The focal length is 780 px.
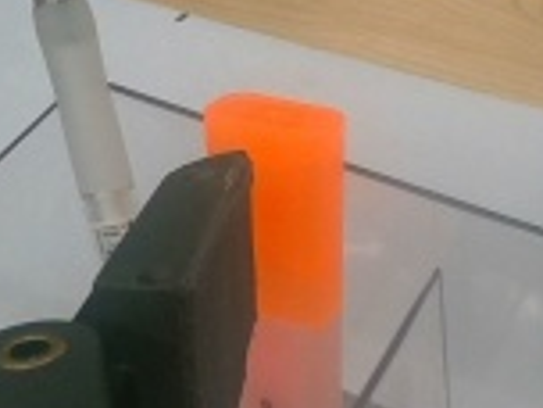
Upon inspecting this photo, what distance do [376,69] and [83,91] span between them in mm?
171

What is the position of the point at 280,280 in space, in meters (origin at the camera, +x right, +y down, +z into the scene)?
(0.002, 0.014, 0.146)

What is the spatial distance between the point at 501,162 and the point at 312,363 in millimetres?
145

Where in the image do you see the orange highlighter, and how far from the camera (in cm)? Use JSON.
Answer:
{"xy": [287, 273], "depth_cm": 14.4}

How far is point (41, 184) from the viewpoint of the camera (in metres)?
0.171

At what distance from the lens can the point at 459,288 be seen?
0.159 m

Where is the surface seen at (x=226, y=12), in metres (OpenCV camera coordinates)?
(-0.021, -0.094, 0.392)

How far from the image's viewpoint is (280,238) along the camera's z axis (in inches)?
5.54

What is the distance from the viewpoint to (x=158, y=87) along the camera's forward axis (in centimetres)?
32.9

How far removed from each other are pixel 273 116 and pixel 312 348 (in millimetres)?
47

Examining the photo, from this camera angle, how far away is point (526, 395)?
0.670ft

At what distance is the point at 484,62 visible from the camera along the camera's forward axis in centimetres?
33.4

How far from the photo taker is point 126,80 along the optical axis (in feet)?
1.105

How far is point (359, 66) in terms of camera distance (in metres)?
0.315
